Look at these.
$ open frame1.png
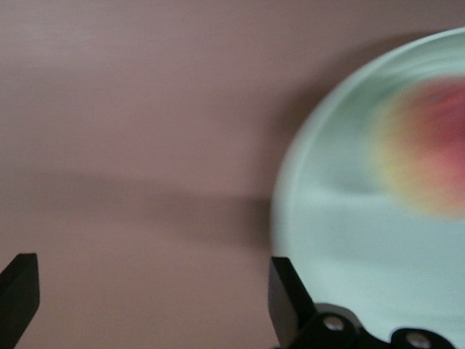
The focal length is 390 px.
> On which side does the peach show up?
right
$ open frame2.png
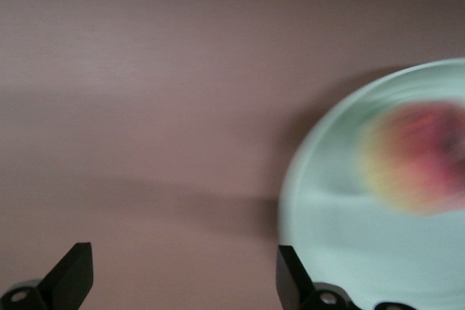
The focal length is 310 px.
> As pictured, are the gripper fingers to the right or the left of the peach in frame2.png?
left
